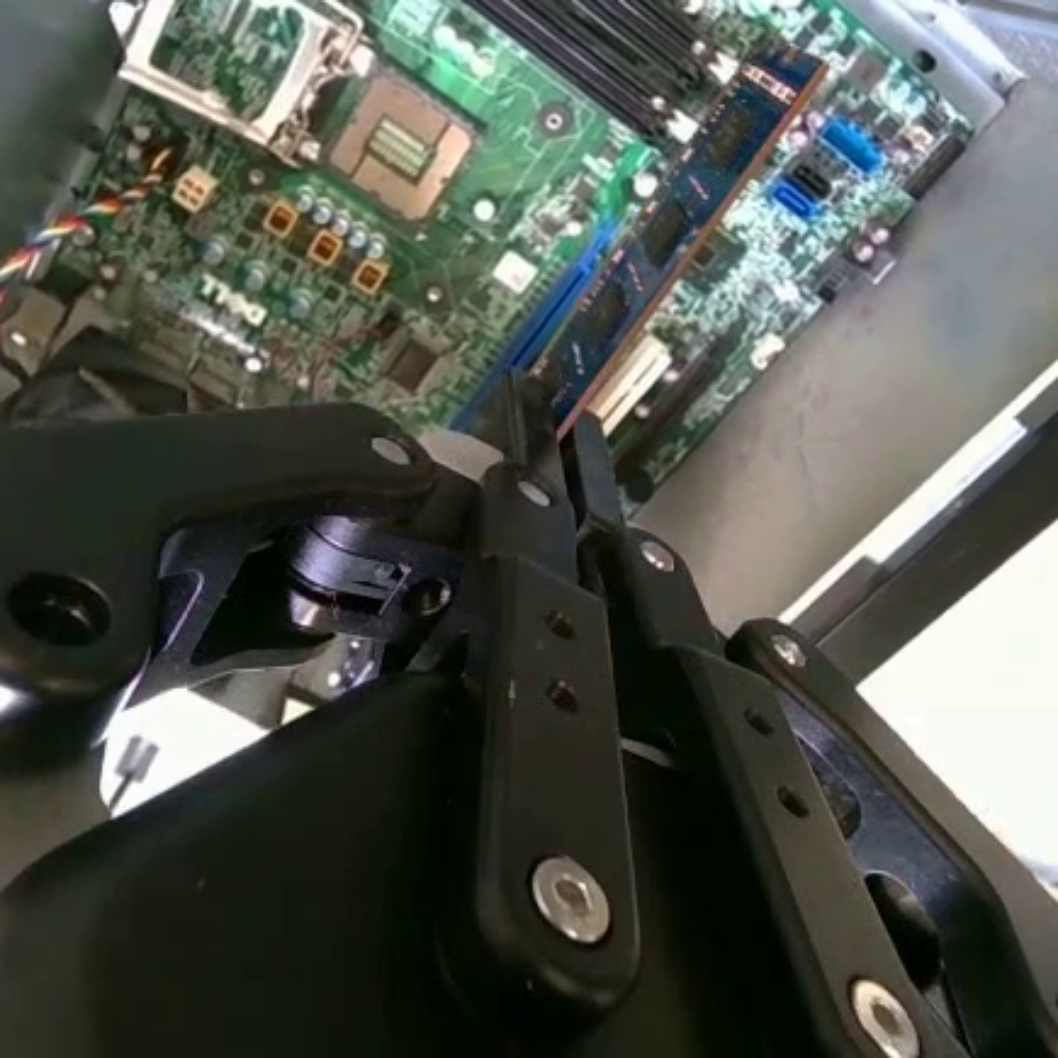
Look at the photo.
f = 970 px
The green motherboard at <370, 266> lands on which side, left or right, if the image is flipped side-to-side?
right
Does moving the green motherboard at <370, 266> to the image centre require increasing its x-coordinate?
yes
